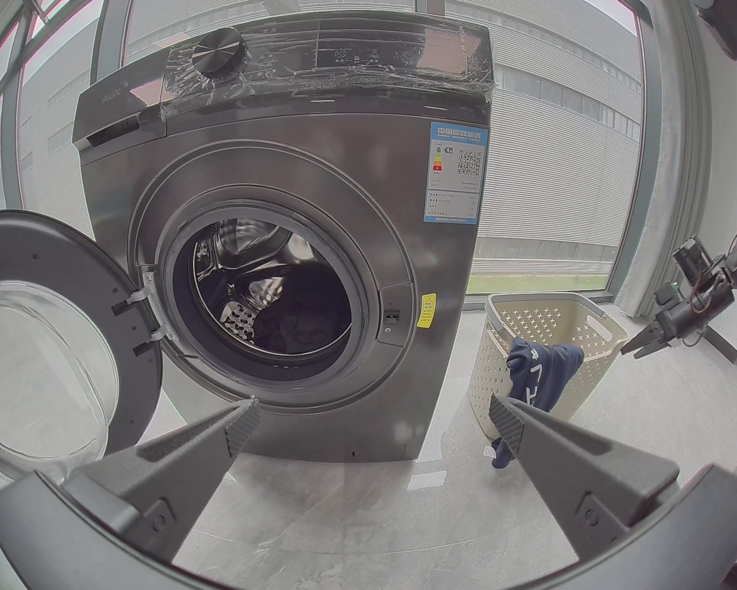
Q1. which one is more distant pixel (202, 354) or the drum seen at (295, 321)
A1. It would be the drum seen at (295, 321).

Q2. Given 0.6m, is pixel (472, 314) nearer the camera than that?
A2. nope

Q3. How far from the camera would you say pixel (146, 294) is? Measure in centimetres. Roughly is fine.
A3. The camera is 31cm from pixel (146, 294).

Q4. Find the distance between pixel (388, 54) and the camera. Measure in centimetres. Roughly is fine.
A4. It's roughly 17cm from the lens.

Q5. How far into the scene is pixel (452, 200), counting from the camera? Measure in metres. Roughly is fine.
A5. The camera is 0.26m from pixel (452, 200).

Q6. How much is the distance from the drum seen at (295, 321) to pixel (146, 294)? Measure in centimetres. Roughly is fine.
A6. Just about 28cm.

